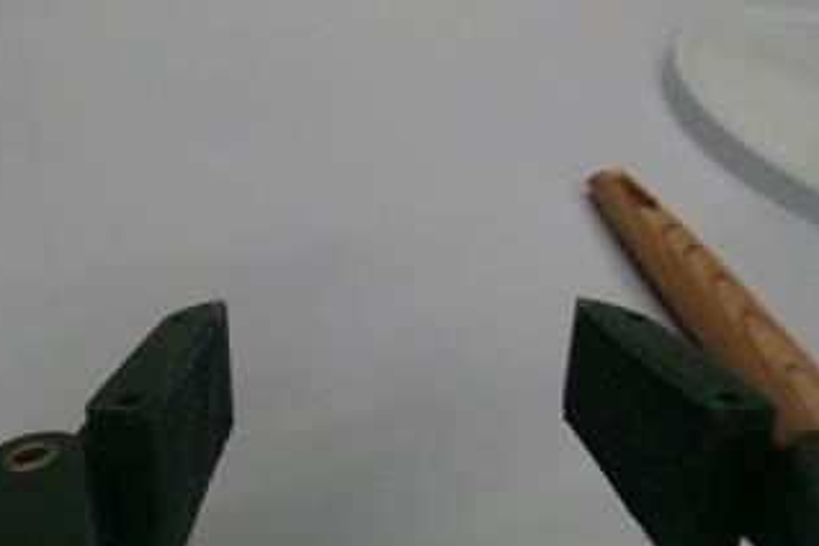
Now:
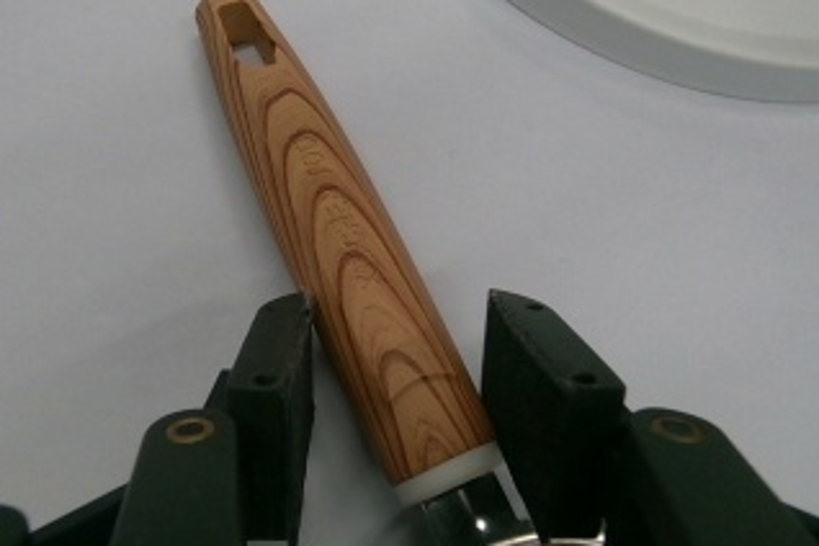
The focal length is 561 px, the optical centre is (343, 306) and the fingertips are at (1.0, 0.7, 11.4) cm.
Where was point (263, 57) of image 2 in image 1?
[649, 207]
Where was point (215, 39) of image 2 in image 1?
[613, 193]
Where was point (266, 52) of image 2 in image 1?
[649, 205]
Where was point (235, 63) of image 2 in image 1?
[634, 205]
